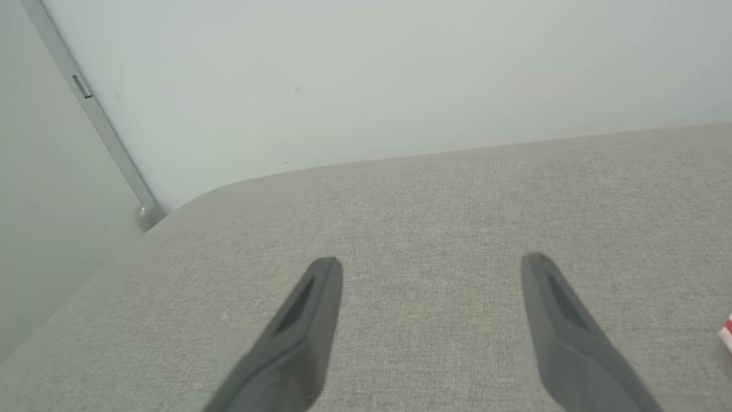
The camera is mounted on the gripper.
Estimate the camera's range to the spot at (428, 337). (Unit: centimetres) Return JSON.
Answer:
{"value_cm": 24.4}
Guess how far the spot at (452, 344) is from the lens. (Unit: centimetres) Return JSON.
Answer:
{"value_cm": 23.4}
How much distance separates the camera from the spot at (325, 188)? (Unit: centimetres) Return JSON.
Answer:
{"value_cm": 47.1}
What is the distance between the camera and the spot at (127, 55)? (Unit: centimetres) Return JSON.
Answer:
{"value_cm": 77.7}
